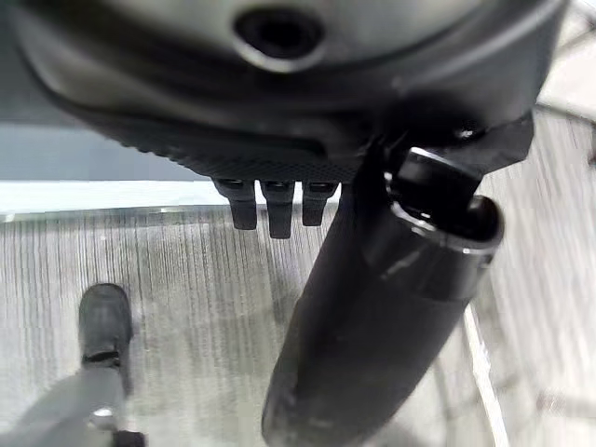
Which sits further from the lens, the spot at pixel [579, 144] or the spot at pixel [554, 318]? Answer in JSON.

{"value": "spot at pixel [579, 144]"}

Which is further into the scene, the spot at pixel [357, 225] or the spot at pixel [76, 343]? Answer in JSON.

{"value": "spot at pixel [76, 343]"}

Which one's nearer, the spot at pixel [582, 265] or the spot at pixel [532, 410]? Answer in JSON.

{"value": "spot at pixel [532, 410]"}

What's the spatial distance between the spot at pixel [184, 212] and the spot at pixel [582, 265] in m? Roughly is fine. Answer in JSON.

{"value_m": 1.17}

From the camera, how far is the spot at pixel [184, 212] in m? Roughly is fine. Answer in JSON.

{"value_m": 0.51}

